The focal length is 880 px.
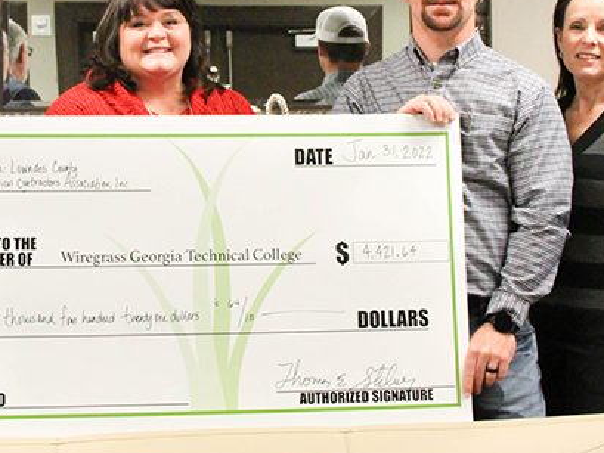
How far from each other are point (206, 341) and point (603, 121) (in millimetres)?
970

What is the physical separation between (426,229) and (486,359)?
271 millimetres

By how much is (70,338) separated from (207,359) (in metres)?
0.26

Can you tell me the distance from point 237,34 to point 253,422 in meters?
1.52

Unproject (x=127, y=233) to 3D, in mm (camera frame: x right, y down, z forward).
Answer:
(-335, 14, 1670)

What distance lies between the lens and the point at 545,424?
5.66 feet

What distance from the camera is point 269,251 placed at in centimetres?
169

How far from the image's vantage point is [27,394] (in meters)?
1.64

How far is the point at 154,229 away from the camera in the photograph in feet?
5.49

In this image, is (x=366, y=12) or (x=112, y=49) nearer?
(x=112, y=49)

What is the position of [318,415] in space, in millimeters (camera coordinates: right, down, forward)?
(29, 357, 1703)

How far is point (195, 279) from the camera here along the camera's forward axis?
1678mm

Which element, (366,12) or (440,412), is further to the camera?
(366,12)

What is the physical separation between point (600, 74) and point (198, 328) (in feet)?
3.36

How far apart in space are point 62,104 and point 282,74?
1147 millimetres

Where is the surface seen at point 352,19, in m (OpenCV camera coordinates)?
(0.16, -0.68, 2.85)

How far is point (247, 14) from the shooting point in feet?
9.24

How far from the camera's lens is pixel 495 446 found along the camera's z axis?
168 centimetres

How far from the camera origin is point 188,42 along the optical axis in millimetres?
1788

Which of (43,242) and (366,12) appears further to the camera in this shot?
(366,12)

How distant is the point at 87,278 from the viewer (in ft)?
5.43
